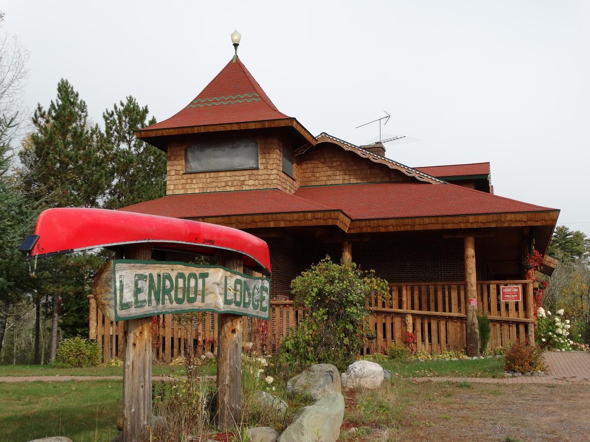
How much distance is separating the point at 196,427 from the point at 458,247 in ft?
42.3

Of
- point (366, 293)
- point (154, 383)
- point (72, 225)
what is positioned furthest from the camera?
point (366, 293)

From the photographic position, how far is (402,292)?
16.7 meters

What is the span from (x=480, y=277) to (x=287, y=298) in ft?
25.5

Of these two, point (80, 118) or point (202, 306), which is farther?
point (80, 118)

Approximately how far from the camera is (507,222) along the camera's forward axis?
50.7 feet

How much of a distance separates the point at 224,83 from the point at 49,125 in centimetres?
844

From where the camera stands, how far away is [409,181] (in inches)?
787

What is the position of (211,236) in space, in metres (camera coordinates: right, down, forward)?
(-0.84, 0.16, 6.61)

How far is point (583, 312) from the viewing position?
4003 centimetres

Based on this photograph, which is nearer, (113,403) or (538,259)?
(113,403)

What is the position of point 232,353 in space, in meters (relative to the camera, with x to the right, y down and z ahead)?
(-0.69, 1.47, 7.29)

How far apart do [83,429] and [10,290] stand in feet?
45.0

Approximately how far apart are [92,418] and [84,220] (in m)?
4.09

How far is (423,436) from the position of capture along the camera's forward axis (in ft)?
24.1

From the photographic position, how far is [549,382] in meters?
11.5

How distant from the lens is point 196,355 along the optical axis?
1273 cm

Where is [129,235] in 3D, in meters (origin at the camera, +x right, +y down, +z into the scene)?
(-1.39, 0.12, 5.55)

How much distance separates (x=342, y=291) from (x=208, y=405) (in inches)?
201

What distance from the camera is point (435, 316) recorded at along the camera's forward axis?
16.0m

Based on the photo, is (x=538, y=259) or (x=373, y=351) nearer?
(x=373, y=351)

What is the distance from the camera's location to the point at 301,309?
1520 cm

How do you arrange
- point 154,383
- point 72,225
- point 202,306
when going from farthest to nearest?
point 154,383 → point 202,306 → point 72,225
